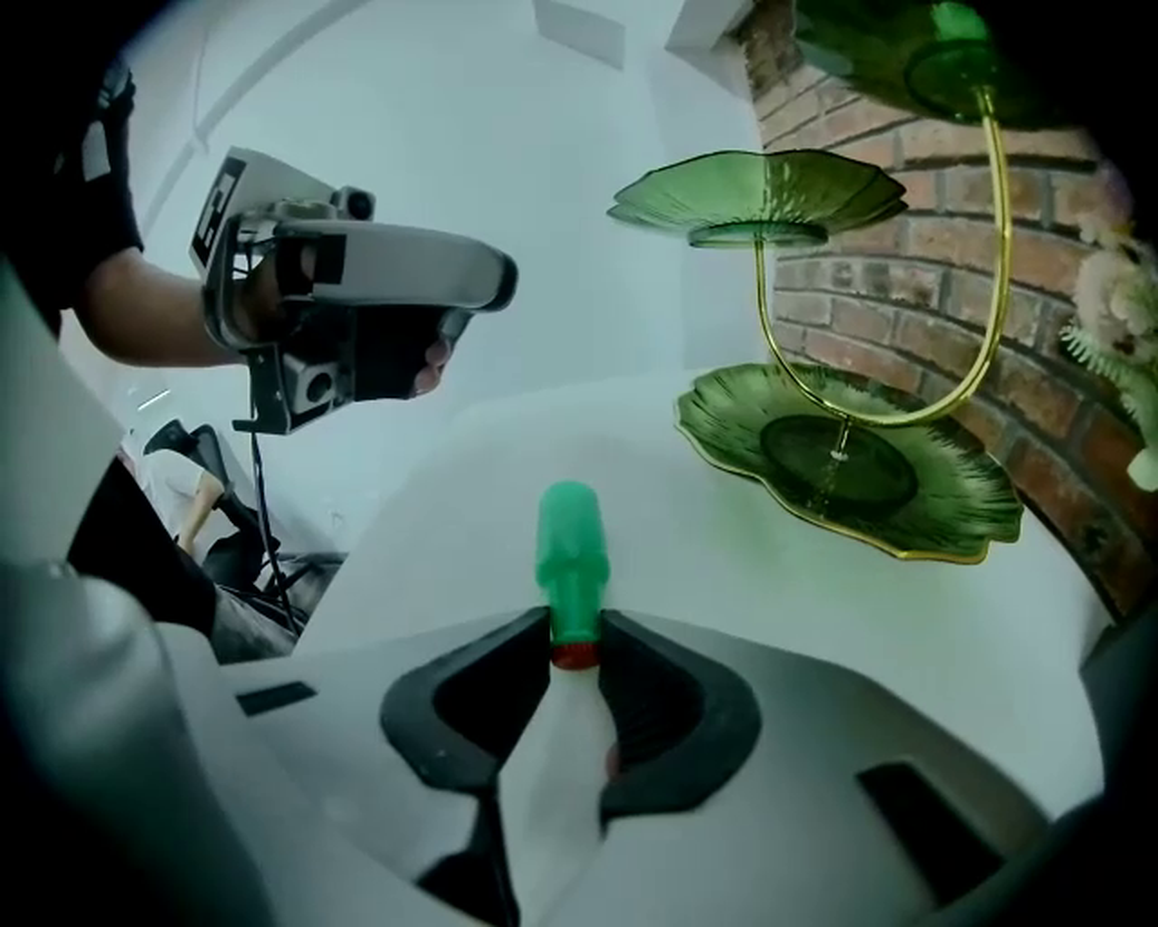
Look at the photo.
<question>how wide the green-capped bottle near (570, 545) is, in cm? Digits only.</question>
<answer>3</answer>
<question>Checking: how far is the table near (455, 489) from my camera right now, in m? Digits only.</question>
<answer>0.24</answer>
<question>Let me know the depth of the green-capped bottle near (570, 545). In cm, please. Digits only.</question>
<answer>12</answer>
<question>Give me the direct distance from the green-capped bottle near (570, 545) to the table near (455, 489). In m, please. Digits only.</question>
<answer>0.16</answer>
